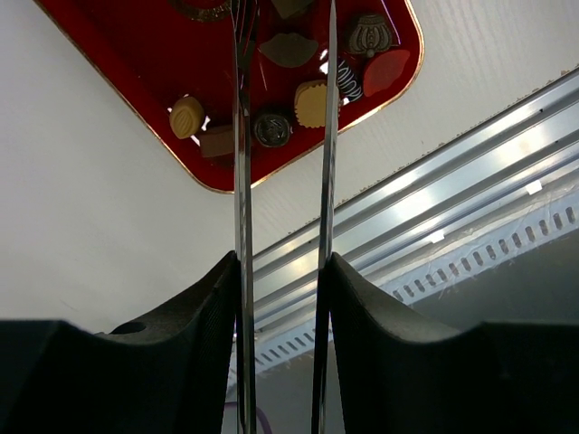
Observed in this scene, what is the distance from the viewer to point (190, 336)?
69 mm

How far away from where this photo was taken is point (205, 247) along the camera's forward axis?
302 millimetres

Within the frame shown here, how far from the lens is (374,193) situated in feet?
0.900

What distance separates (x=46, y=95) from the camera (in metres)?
0.232

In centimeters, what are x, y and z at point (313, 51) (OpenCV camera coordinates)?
(1.3, -9.8, 20.5)

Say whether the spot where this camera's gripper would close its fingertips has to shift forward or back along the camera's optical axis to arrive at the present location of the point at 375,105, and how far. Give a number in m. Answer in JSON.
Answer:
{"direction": "forward", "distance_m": 0.071}

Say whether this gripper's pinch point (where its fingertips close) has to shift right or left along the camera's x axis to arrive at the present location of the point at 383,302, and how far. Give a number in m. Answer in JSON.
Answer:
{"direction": "right", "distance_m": 0.028}

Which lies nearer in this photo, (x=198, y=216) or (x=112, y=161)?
(x=112, y=161)

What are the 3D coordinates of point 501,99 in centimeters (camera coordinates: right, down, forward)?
(14.1, -8.0, 23.5)

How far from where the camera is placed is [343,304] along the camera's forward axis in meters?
0.102

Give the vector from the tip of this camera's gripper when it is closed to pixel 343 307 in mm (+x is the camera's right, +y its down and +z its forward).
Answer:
(18, 7, -48)

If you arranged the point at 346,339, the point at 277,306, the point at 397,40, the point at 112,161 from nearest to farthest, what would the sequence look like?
the point at 346,339, the point at 397,40, the point at 112,161, the point at 277,306

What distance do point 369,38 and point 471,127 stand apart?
0.333 feet

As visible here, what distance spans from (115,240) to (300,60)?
0.687ft

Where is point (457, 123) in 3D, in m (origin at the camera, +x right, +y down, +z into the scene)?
(0.115, -0.066, 0.244)

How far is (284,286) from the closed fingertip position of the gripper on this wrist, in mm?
183

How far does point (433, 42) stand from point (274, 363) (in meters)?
0.334

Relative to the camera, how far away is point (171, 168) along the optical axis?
26.1 cm

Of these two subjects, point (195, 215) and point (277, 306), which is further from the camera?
point (277, 306)

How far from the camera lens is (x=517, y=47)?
0.713 ft

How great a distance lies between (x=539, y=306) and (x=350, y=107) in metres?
0.284

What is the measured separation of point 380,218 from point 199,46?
18.0 centimetres

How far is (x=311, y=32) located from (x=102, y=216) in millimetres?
210

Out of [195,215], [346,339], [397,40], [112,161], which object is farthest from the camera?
[195,215]

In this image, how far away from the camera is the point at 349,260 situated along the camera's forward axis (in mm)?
312

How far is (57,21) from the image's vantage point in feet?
0.627

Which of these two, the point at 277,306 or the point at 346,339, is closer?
the point at 346,339
